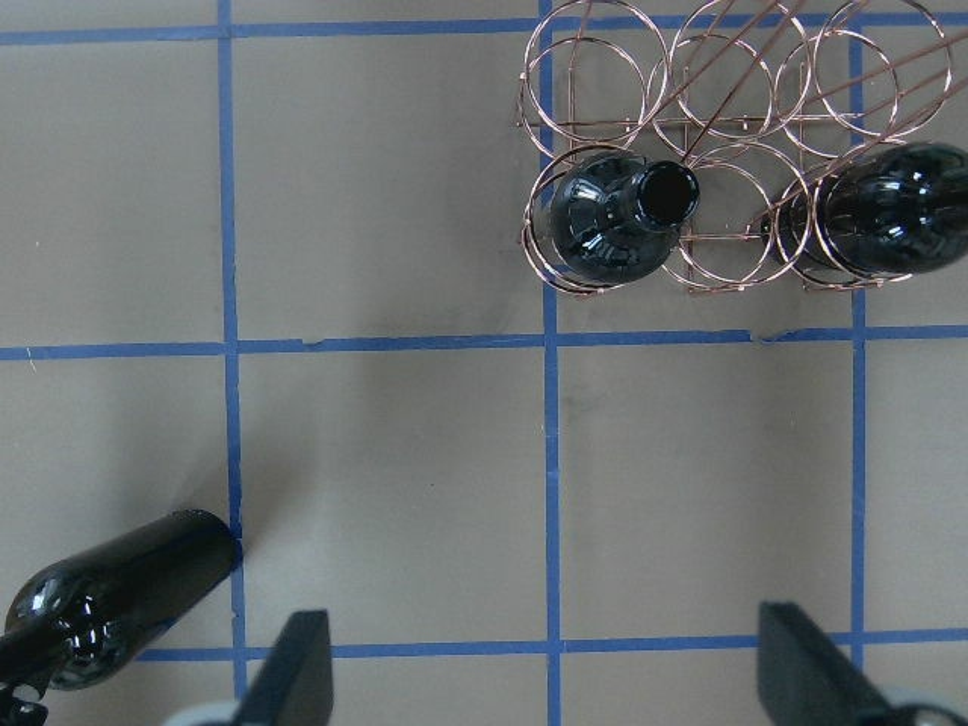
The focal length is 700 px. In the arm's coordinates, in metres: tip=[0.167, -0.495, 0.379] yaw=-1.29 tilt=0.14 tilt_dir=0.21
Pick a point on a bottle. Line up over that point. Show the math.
Bottle: at (596, 241)
Going straight down, the gripper lands at: (501, 450)
Gap right in the picture ~ 0.048 m
Gap up in the picture ~ 0.124 m
Picture right, in the arm's axes = (cos(yaw), sin(yaw)) = (cos(-1.29), sin(-1.29)) = (0.277, -0.961)
Picture up, in the arm's axes = (-sin(yaw), cos(yaw)) = (0.961, 0.277)
Move = gap right * picture right + gap up * picture up = 0.048 * (0.277, -0.961) + 0.124 * (0.961, 0.277) = (0.132, -0.012) m
Goal = tip + move = (0.167, -0.495) + (0.132, -0.012) = (0.299, -0.507) m
Length of the move = sqrt(0.132**2 + (-0.012)**2) = 0.133 m
Lined up already (within 0.02 m)? 0.133 >= 0.02, so no
